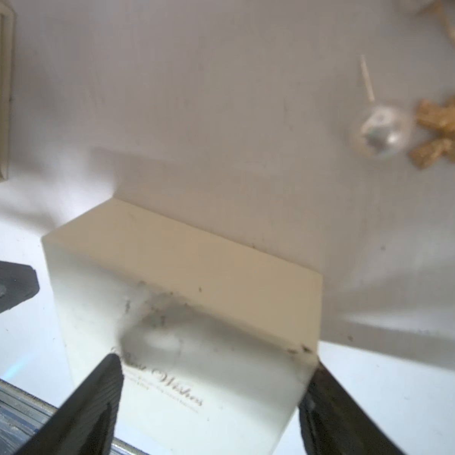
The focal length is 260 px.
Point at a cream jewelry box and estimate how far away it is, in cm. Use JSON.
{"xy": [189, 284], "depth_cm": 7.8}
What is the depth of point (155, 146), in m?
0.09
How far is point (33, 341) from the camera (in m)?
0.21
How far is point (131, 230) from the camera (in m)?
0.10
